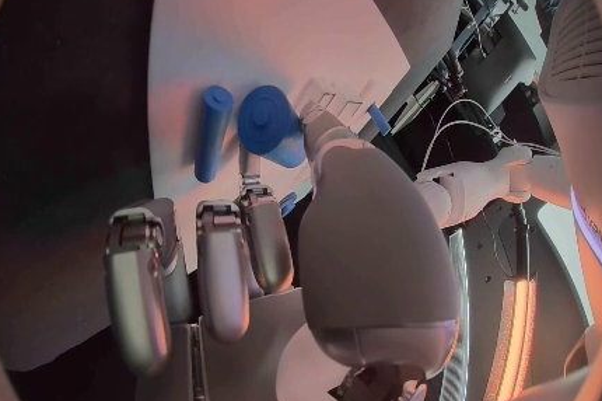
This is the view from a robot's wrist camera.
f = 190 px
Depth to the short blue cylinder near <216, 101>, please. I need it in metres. 0.076 metres
